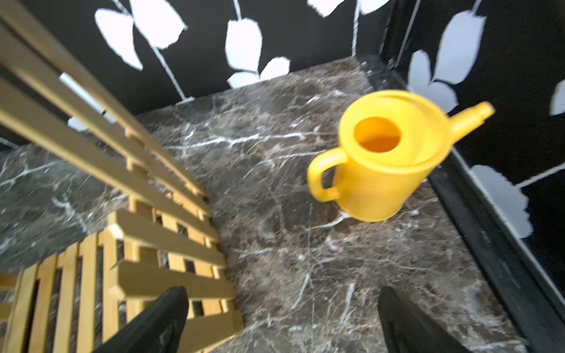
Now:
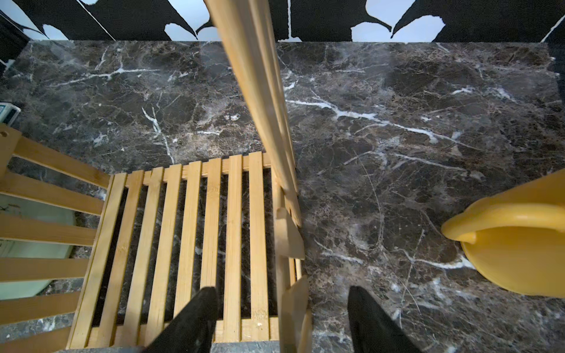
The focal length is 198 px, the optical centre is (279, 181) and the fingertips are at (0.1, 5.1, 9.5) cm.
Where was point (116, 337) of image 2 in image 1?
out of view
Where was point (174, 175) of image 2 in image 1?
[90, 246]
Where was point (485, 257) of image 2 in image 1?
[349, 204]
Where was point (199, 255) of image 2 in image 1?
[124, 313]
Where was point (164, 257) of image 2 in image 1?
[87, 329]
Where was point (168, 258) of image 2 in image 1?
[91, 329]
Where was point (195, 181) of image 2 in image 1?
[112, 243]
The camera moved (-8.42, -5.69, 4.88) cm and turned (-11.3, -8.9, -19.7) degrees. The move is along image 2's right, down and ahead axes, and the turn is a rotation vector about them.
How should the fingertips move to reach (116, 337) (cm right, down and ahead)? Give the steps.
Same point in image 1: out of view, so can't triangulate
Estimated depth: about 23.3 cm
Right of the camera: about -19.3 cm
Down from the camera: about 17.2 cm
Offset = (right, down, depth) - fingertips = (-19.3, 17.2, 23.3) - (0.1, 5.1, 9.5) = (-19.4, 12.1, 13.8) cm
Would closing now pinch that exact spot? no
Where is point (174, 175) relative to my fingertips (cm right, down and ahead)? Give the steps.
Same point in image 1: (90, 246)
Lens distortion: small
Corrected for the turn = (90, 246) rotated by (11.3, 8.9, 19.7) degrees = (140, 148)
Parallax in x = 140 - 174 = -34 px
Pixels from centre = 140 - 279 = -139 px
Depth = (focal length * move right - pixels from centre * move ahead) / parallax = (198 * (-8.42) - (-139) * 4.88) / (-34) = (-1667.16 - (-678.32)) / (-34) = -988.84 / (-34) = 29.1 cm
Right of the camera = (x - centre x) * depth / focal length = (174 - 279) * 29.1 / 198 = -15.4 cm
Down from the camera = (y - centre y) * depth / focal length = (175 - 181) * 29.1 / 198 = -0.9 cm
Offset = (right, down, depth) - fingertips = (-15.4, -0.9, 29.1) - (0.1, 5.1, 9.5) = (-15.5, -6.0, 19.6) cm
Would closing now pinch that exact spot? no
